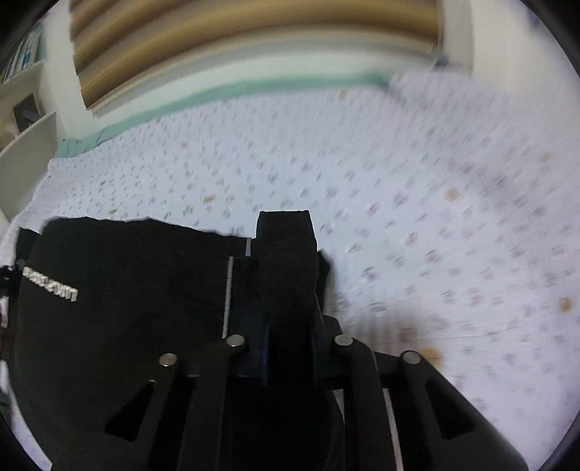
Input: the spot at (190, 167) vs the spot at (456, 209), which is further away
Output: The spot at (190, 167)
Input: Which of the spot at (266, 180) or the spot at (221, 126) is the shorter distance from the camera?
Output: The spot at (266, 180)
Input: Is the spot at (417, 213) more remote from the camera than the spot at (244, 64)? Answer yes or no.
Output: No
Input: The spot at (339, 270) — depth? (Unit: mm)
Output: Approximately 196 millimetres
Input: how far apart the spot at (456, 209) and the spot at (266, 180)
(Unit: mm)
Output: Approximately 247 millimetres
